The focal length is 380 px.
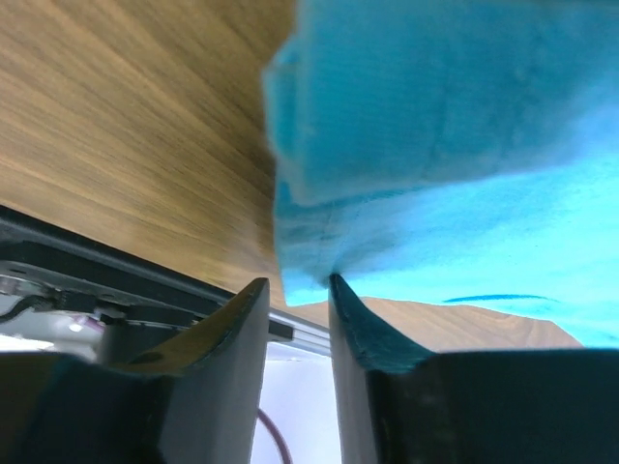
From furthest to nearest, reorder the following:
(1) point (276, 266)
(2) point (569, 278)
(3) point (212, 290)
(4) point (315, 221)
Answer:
1. (3) point (212, 290)
2. (1) point (276, 266)
3. (2) point (569, 278)
4. (4) point (315, 221)

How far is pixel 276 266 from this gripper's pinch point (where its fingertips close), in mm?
11

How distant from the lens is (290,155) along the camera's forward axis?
7.7 centimetres

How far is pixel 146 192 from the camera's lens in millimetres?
96

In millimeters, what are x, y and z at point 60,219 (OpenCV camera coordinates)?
(-80, -5, 120)

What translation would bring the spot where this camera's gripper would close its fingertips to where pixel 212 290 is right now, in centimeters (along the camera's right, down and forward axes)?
(-4.5, 0.9, 4.5)

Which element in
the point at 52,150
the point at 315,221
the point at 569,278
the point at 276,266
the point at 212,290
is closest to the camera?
the point at 52,150

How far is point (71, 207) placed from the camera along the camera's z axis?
11.0 cm

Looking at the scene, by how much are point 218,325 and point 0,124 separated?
6.1 cm

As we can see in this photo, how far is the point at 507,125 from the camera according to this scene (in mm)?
65

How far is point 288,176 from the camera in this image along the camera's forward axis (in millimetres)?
84

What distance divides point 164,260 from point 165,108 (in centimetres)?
10.3

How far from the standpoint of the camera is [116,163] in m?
0.08

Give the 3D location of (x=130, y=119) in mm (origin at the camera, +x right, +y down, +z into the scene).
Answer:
(-32, -21, 67)

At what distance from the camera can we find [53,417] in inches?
1.37

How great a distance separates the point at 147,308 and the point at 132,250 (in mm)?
68

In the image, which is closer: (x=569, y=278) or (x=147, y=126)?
(x=147, y=126)

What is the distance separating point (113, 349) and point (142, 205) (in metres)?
0.13

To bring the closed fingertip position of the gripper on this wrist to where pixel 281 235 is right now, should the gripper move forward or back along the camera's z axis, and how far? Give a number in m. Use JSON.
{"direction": "back", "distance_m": 0.036}

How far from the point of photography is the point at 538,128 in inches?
2.54

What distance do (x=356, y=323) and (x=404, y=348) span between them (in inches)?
0.75

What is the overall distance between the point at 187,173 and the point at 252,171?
0.60 inches

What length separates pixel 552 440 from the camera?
0.03 metres

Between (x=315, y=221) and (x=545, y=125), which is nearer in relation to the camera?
(x=545, y=125)

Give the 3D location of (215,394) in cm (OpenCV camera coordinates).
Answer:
(-1.9, 3.2, 7.5)

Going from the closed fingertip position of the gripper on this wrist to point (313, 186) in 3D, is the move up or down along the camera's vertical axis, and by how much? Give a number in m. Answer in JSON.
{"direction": "up", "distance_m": 0.030}

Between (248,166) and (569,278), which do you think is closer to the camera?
(248,166)
